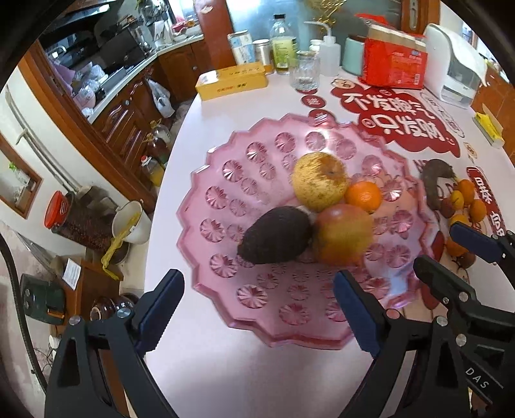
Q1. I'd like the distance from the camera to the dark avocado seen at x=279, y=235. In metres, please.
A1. 0.188 metres

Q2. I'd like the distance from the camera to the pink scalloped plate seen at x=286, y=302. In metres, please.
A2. 0.174 metres

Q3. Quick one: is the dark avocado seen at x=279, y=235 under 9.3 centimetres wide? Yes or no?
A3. yes

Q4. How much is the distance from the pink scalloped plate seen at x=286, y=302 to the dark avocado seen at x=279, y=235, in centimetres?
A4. 6.5 centimetres

